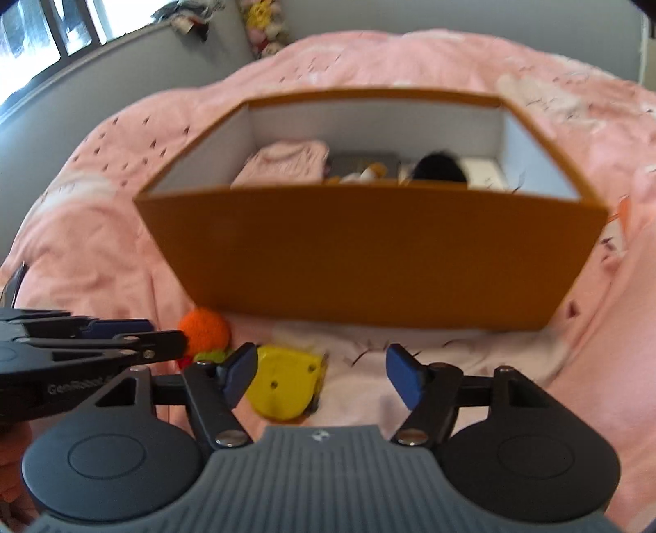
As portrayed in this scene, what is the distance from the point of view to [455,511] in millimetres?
34

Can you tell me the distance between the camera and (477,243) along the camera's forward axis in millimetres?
142

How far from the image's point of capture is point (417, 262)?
15.9cm

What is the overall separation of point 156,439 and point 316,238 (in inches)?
5.01

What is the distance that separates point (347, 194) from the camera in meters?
0.14

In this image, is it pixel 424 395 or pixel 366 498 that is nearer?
pixel 366 498

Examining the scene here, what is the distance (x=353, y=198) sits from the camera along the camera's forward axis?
138mm

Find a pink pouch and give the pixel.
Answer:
[287, 166]

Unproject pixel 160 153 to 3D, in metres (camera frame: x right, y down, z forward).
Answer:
(-0.225, -0.168, 0.362)

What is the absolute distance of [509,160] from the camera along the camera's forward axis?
0.850ft

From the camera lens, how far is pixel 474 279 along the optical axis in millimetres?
160

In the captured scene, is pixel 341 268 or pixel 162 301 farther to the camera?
pixel 162 301

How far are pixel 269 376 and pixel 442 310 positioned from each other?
0.12m

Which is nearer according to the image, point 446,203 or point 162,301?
point 446,203

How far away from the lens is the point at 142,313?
0.761ft

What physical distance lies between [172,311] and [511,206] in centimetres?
25.1

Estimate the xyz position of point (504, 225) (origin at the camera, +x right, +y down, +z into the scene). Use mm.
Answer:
(90, -24, 131)
